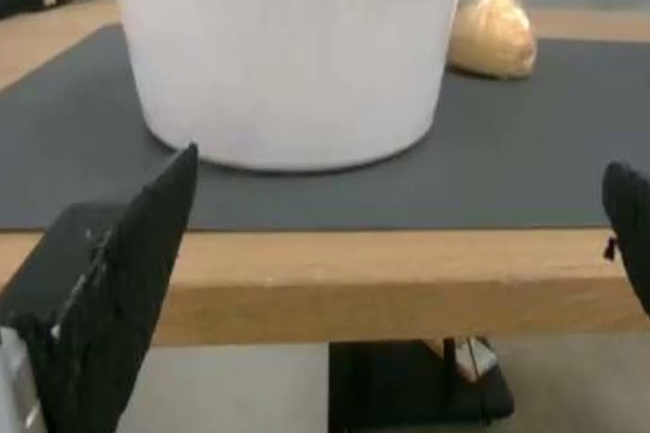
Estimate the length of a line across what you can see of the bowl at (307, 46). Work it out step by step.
Real span ≈ 18.9 cm
Edge pixels: (123, 31), (446, 58)
Span in pixels = √((446 - 123)² + (58 - 31)²) = 324 px
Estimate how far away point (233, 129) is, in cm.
29.0
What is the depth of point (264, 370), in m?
1.046
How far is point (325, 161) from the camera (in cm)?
30.8
